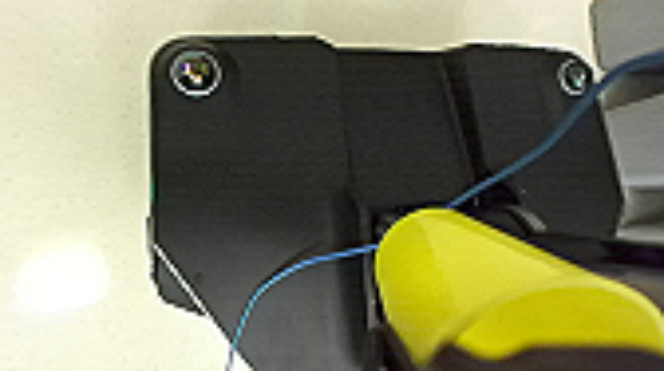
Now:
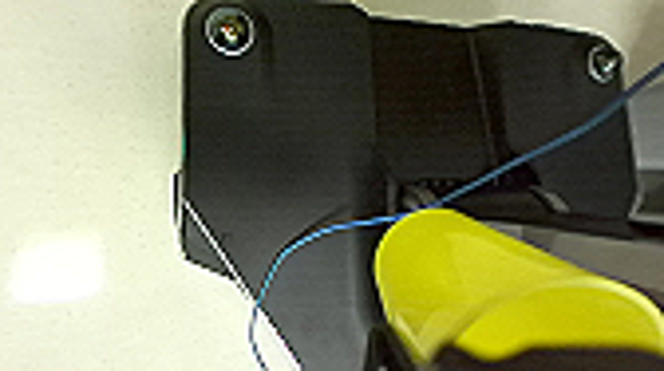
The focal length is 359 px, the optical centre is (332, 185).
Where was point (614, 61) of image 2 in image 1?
[585, 73]
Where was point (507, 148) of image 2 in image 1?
[484, 167]
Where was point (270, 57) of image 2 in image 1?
[238, 94]
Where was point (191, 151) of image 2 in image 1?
[160, 195]
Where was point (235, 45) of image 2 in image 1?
[201, 85]
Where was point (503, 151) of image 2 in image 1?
[480, 171]
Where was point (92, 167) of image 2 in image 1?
[75, 210]
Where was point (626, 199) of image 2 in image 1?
[612, 211]
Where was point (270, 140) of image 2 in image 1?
[241, 177]
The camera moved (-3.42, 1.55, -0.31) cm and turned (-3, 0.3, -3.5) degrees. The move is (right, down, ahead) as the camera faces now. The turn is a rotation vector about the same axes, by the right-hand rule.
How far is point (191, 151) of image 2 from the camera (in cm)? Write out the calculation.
Match in image 1: (160, 195)
Lens distortion: small
Without the rotation = (160, 195) rotated by (3, -0.3, 3.5) degrees = (158, 166)
Parallax in x = 158 - 191 = -33 px
Pixels from centre = 158 - 332 = -174 px
Depth = (focal length * move right - pixels from centre * move ahead) / parallax = (359 * (-3.42) - (-174) * (-0.31)) / (-33) = (-1227.78 - 53.94) / (-33) = -1281.72 / (-33) = 38.8 cm
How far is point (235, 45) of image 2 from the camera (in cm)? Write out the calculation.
Match in image 1: (201, 85)
Lens distortion: small
Without the rotation = (201, 85) rotated by (3, -0.3, 3.5) degrees = (204, 56)
Parallax in x = 204 - 235 = -31 px
Pixels from centre = 204 - 332 = -128 px
Depth = (focal length * move right - pixels from centre * move ahead) / parallax = (359 * (-3.42) - (-128) * (-0.31)) / (-31) = (-1227.78 - 39.68) / (-31) = -1267.46 / (-31) = 40.9 cm
